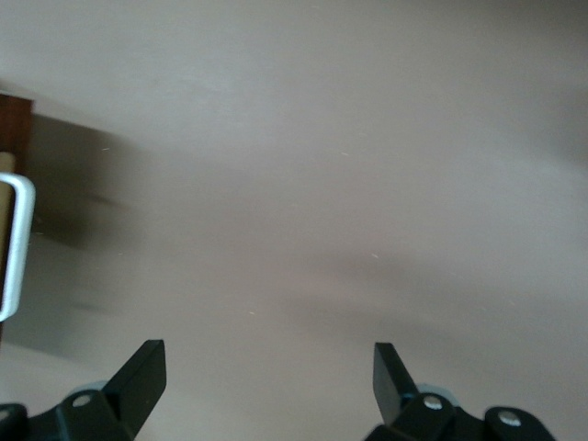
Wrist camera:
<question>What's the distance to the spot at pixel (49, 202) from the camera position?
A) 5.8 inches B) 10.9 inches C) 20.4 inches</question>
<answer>C</answer>
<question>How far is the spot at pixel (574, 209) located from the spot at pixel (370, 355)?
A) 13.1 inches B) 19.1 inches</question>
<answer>A</answer>
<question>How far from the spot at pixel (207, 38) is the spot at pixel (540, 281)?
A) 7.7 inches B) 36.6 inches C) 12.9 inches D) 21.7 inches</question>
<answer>D</answer>
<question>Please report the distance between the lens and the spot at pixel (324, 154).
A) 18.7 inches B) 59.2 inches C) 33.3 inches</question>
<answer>A</answer>
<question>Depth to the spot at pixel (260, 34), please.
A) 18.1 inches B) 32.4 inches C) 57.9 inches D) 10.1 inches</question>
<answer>A</answer>
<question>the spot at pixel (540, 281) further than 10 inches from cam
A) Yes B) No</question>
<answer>A</answer>
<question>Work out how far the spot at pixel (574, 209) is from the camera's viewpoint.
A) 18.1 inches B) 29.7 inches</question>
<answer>A</answer>
